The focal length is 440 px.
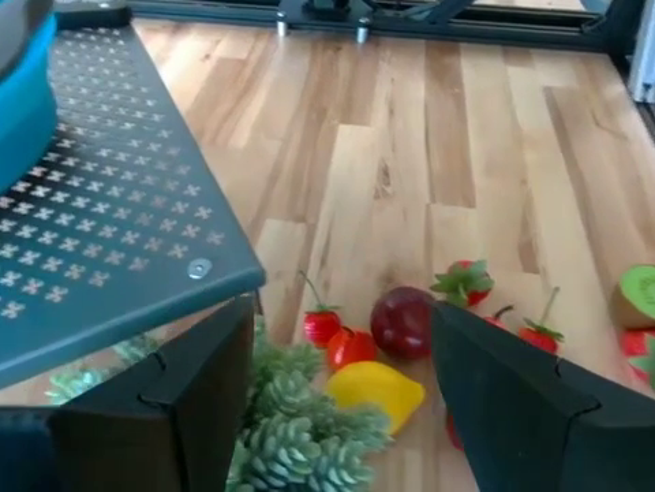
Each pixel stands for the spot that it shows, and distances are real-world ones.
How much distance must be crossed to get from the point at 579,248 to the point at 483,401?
35.0cm

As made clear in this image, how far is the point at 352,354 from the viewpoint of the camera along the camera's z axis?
0.280 metres

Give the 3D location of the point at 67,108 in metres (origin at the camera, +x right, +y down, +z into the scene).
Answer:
(-0.151, -0.080, 0.248)

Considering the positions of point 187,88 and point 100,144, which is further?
point 187,88

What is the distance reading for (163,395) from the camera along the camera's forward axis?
6.0 cm

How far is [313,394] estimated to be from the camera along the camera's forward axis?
16.7 cm

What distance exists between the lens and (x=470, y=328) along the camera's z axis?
89 mm

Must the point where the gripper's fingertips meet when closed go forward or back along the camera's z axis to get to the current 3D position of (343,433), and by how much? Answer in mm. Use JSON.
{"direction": "forward", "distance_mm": 53}

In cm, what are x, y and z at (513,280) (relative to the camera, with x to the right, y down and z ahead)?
(14.6, 2.7, 35.4)

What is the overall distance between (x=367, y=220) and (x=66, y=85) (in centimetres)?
24.6

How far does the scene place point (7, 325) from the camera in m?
0.157

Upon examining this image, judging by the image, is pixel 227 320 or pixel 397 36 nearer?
pixel 227 320

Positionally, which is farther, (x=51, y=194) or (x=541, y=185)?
(x=541, y=185)

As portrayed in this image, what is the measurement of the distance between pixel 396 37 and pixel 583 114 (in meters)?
0.263

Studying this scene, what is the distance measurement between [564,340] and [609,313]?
47 millimetres

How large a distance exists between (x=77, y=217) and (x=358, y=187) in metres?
0.268

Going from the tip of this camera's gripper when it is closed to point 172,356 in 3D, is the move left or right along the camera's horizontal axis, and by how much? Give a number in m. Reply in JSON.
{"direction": "left", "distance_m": 0.030}

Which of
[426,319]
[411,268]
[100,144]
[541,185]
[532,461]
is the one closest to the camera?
[532,461]

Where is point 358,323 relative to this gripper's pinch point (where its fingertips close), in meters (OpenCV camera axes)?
(0.018, 0.036, 0.213)

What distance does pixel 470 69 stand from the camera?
57.1 cm

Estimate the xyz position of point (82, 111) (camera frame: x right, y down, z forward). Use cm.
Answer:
(-14.1, -7.7, 24.6)

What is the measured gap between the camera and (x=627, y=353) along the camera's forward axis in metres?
0.299

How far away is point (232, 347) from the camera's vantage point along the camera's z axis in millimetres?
82

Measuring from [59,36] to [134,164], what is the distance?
16.8cm

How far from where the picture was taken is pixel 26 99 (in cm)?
17.7

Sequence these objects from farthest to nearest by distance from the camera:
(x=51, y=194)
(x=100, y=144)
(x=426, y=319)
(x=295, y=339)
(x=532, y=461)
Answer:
(x=295, y=339)
(x=426, y=319)
(x=100, y=144)
(x=51, y=194)
(x=532, y=461)

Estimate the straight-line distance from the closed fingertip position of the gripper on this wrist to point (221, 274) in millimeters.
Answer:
81
